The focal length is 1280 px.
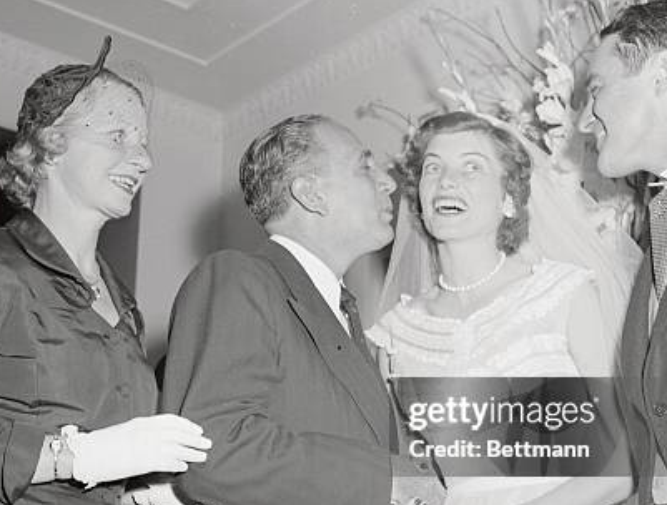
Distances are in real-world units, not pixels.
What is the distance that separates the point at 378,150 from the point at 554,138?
0.24 m

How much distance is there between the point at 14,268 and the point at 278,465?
0.44 m

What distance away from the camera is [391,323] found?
1.72m

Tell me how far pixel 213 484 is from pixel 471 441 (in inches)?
13.8

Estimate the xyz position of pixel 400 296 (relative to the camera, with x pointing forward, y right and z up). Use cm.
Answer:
(173, 9, -6)

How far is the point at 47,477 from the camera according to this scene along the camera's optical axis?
1600 millimetres

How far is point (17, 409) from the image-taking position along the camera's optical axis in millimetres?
1619

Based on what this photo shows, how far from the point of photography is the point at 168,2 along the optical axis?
5.89ft

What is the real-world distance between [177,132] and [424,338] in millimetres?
442

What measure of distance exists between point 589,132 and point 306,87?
0.39m

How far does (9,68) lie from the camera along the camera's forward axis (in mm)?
1756

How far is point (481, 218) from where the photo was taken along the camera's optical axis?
173 cm

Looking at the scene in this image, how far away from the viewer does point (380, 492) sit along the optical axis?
1635 mm

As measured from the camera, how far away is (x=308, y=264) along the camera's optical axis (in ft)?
5.68

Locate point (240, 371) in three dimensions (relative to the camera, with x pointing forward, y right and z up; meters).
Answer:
(1.64, -0.12, -0.15)

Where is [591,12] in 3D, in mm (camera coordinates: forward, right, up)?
(1799, 358, 334)

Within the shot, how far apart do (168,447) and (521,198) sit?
58cm

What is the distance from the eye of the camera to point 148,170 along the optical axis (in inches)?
69.4
